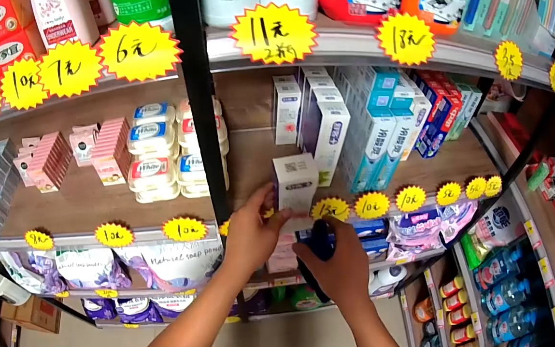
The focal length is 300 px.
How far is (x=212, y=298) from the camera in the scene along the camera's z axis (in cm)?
36.9

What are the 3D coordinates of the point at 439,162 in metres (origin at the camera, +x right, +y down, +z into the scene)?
(0.500, -0.040, 0.812)

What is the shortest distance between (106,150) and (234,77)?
1.221ft

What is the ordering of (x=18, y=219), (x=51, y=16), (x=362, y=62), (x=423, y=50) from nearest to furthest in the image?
(x=51, y=16), (x=423, y=50), (x=362, y=62), (x=18, y=219)

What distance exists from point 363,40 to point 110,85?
325 millimetres

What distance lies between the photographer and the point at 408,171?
79.9 centimetres

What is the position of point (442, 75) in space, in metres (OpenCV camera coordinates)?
(0.496, -0.289, 0.745)

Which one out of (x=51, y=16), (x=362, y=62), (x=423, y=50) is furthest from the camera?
(x=362, y=62)

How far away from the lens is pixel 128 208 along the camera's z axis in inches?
25.63

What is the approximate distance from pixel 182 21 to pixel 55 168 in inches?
26.00

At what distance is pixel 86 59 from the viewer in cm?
28.5

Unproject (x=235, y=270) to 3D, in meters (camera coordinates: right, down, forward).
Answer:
(-0.056, 0.132, 0.386)

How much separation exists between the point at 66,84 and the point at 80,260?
0.764 metres

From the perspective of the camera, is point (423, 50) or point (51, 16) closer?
point (51, 16)

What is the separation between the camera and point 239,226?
0.411 m

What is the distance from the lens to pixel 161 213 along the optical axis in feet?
2.136

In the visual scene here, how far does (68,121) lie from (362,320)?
874 mm

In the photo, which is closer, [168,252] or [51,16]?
[51,16]

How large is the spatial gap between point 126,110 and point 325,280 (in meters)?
0.654

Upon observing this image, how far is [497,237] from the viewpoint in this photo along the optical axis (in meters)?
0.952

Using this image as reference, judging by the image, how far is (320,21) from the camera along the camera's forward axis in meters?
0.344

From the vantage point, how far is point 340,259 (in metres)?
0.425

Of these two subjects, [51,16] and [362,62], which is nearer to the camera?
[51,16]
